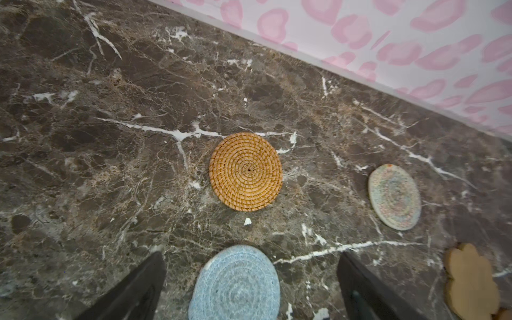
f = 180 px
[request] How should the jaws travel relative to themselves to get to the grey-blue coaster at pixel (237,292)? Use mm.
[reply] It needs 12 millimetres left, 139 millimetres down and 62 millimetres forward.
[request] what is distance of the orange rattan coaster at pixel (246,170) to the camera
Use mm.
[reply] It's 252 millimetres away.
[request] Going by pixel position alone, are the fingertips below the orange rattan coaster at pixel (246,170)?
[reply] Yes.
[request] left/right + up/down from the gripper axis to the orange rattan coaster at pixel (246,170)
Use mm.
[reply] Aligning the claw with the orange rattan coaster at pixel (246,170) in the tool frame takes 2 millimetres left and 38 millimetres down.
